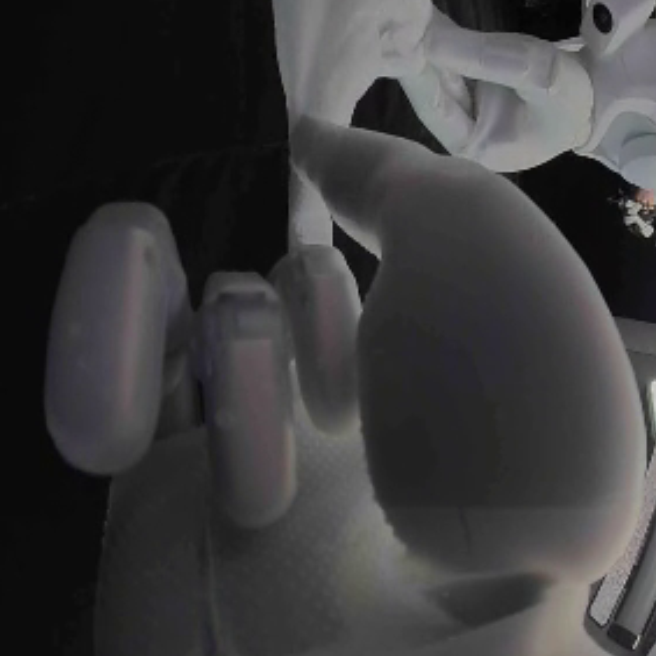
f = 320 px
the spot at pixel (189, 180) depth from viewpoint:
18.3 inches.
the spot at pixel (168, 43) distance from lens:
14.5 inches.
closer to camera (the spot at pixel (84, 182) vs the spot at pixel (219, 43)):
The spot at pixel (84, 182).
the spot at pixel (136, 68) camera range:
13.9 inches.
camera range to the spot at pixel (164, 80):
15.2 inches.
depth reading for the spot at pixel (122, 103):
14.1 inches.
d(the spot at pixel (164, 80), the spot at pixel (219, 43)):
4.4 inches.
Euclidean distance the spot at pixel (122, 103) to the spot at pixel (84, 182):
4.2 inches.
